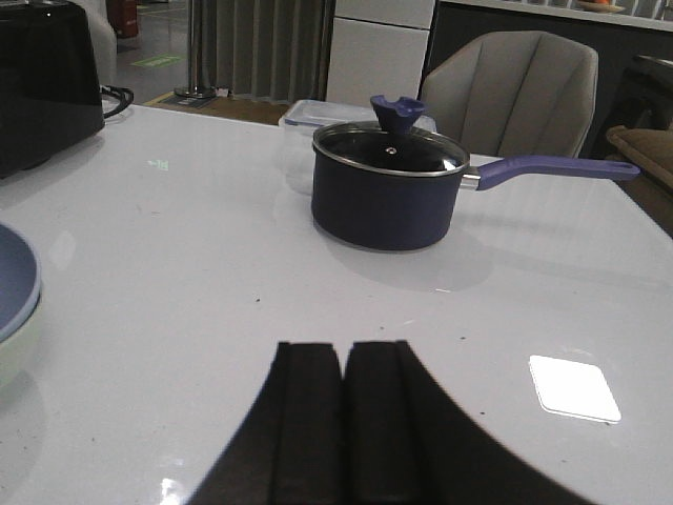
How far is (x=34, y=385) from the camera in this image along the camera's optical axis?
0.331 metres

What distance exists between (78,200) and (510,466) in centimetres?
58.0

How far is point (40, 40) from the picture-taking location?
1.909 feet

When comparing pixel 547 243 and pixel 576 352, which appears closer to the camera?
pixel 576 352

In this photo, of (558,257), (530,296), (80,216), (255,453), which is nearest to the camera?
(255,453)

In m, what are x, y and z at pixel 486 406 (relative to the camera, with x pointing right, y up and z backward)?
(0.106, -0.115, -0.360)

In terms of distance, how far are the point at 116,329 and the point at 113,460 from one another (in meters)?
0.118

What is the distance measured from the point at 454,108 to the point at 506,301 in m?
1.207

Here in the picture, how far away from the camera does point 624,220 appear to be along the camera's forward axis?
2.306ft

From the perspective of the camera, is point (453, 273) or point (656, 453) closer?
point (656, 453)

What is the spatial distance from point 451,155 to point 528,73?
3.740ft

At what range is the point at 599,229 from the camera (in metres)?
0.664

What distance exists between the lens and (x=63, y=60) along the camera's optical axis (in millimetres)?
625

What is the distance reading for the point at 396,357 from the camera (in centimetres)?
10.7

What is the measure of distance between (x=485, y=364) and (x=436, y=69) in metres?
1.326

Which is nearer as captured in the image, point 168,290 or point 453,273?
point 168,290

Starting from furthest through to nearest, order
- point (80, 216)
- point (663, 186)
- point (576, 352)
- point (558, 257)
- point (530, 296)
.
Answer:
point (663, 186), point (558, 257), point (80, 216), point (530, 296), point (576, 352)

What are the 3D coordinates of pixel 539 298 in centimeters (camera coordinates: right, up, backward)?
(19.8, -5.5, -49.9)

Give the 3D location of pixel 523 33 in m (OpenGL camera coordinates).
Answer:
(0.556, 0.606, -1.527)

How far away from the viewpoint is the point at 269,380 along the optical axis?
0.099 metres

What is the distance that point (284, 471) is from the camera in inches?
3.03

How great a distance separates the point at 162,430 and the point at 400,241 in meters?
0.304

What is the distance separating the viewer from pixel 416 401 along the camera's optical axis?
0.300 ft
